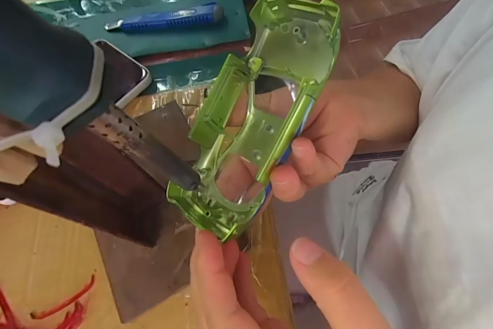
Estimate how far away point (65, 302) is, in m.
0.206
